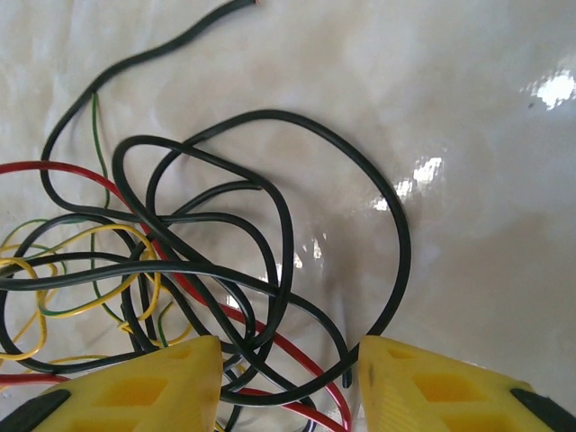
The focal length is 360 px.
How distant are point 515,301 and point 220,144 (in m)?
0.104

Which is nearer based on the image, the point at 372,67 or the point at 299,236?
the point at 372,67

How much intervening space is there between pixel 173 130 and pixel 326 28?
6.8 centimetres

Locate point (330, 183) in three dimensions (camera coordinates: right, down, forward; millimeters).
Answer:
(13, -12, 112)

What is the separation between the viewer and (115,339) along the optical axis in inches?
6.98

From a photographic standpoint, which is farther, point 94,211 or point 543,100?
point 94,211

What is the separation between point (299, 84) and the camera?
110mm

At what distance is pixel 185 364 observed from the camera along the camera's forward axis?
74 millimetres

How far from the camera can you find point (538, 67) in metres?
0.083

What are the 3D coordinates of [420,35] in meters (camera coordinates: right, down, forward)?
(0.035, -0.049, 0.093)

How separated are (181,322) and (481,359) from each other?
11.5cm

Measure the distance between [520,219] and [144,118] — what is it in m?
0.134

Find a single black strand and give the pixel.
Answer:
[165, 49]

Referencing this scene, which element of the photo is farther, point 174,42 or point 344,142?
point 174,42

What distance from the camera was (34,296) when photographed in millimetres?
205

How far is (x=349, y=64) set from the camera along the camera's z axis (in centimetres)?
10.2

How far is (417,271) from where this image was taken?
4.12 inches

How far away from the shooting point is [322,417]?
0.402 ft
